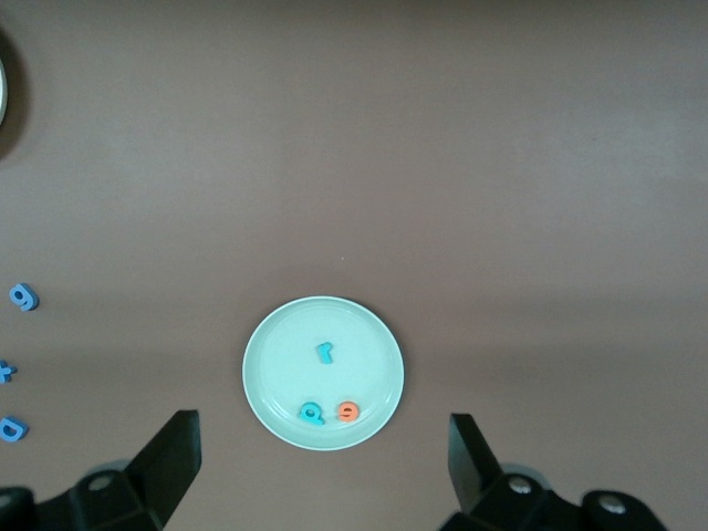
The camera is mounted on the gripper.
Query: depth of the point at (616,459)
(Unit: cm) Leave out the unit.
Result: 55.3
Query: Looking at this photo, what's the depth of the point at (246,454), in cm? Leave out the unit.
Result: 56.9
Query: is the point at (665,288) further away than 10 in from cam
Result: Yep.
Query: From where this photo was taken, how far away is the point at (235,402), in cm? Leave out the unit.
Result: 55.9
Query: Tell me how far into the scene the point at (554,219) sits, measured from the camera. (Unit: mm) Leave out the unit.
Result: 513
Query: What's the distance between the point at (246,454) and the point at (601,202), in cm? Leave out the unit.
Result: 55.1
